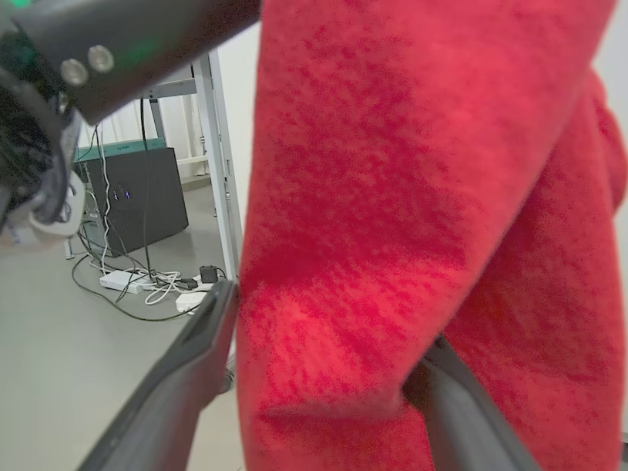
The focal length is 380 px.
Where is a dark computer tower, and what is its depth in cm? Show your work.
Pixel: (135, 195)
Endpoints: (122, 153), (152, 241)
Size in pixels = sqrt((152 - 122)^2 + (241 - 153)^2) = 93 px
Real size: about 48.1 cm
Depth = focal length * real size / size in pixels = 380 * 48.1 / 93 = 196.5 cm
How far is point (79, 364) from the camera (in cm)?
102.7
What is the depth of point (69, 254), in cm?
185.9
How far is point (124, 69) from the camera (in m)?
0.075
